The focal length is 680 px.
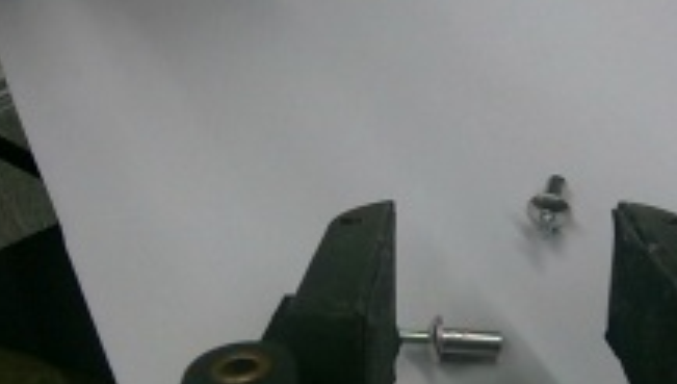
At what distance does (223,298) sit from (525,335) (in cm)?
6.3

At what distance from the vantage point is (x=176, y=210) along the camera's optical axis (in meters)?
0.17

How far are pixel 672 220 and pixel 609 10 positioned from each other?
0.10 m

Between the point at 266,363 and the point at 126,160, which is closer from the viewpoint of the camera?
the point at 266,363

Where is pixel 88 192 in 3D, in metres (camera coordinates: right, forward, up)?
(-0.059, 0.174, 0.000)

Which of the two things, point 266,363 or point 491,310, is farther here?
point 491,310

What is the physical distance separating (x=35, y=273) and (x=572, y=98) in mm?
213

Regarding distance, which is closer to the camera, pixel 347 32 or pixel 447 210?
pixel 447 210

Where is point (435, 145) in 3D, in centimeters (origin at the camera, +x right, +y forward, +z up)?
(2.3, 16.0, 1.1)

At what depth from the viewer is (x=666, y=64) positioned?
0.525 ft

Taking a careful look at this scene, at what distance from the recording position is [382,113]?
169mm

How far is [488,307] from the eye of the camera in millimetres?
132

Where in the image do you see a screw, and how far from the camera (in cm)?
(466, 344), 12.6 cm

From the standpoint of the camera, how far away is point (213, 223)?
160 mm

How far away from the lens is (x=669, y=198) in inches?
5.42

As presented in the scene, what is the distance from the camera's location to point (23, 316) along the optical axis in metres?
0.26

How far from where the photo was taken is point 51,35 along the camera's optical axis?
21.4cm

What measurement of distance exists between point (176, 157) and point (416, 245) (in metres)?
0.07
